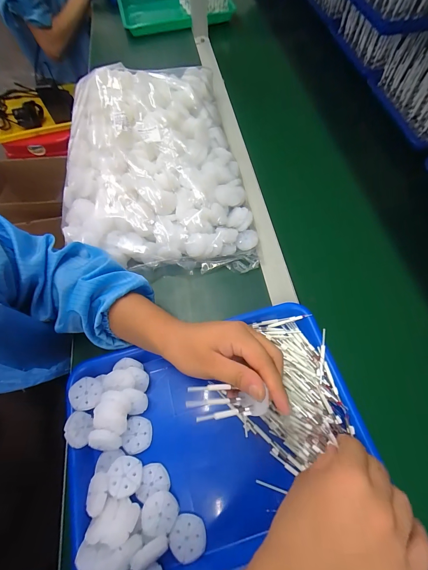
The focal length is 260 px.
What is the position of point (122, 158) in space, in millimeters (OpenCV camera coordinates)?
(-146, -202, 422)

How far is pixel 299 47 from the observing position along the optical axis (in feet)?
2.980

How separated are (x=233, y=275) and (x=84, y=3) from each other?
1005 mm

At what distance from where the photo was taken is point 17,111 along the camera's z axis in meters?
0.851

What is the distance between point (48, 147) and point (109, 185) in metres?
0.653

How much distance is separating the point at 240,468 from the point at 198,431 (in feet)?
0.212

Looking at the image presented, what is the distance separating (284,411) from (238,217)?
1.011ft

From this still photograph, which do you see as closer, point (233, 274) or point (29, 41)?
point (233, 274)

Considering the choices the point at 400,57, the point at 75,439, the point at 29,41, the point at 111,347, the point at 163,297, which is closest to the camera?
the point at 75,439

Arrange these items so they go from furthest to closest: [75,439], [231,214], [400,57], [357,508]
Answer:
[400,57] > [231,214] > [75,439] > [357,508]

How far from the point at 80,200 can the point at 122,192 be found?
0.079 meters

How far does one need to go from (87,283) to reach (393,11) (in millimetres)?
822

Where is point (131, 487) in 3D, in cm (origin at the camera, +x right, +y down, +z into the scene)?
(-8.9, 22.0, 28.6)

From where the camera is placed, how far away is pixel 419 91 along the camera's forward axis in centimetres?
54.0

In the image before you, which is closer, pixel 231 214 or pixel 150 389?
pixel 150 389

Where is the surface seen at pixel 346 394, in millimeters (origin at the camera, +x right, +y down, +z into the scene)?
(162, 133, 321)

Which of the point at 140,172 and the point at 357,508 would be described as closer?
the point at 357,508

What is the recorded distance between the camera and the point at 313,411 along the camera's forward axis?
313 millimetres

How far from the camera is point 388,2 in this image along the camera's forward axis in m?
0.560

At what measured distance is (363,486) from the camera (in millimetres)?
207

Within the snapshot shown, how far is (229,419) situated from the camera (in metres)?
0.332

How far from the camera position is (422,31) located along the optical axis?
0.578 m

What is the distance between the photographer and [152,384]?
0.353 metres
